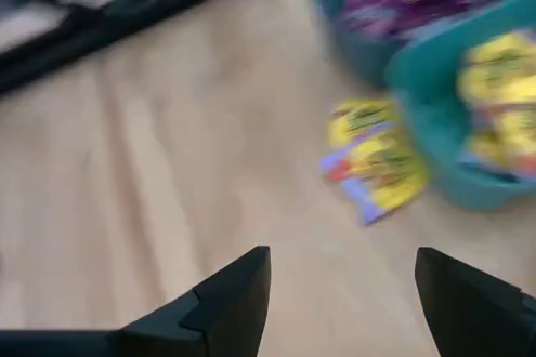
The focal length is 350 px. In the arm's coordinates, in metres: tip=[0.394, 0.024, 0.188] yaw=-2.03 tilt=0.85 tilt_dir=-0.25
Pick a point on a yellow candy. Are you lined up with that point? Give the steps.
Yellow candy: at (376, 162)
Spot straight below the gripper: (381, 327)
Gap right in the picture ≈ 0.008 m
Gap up in the picture ≈ 0.144 m
Picture right, in the arm's axes = (cos(yaw), sin(yaw)) = (cos(-2.03), sin(-2.03)) = (-0.443, -0.896)
Picture up, in the arm's axes = (-sin(yaw), cos(yaw)) = (0.896, -0.443)
Move = gap right · picture right + gap up · picture up = 0.008 · (-0.443, -0.896) + 0.144 · (0.896, -0.443) = (0.125, -0.071) m
Target = tip + move = (0.394, 0.024) + (0.125, -0.071) = (0.519, -0.047) m
Distance to move = √(0.125² + (-0.071)²) = 0.144 m
Lined up (within 0.02 m)? 0.144 ≥ 0.02, so no
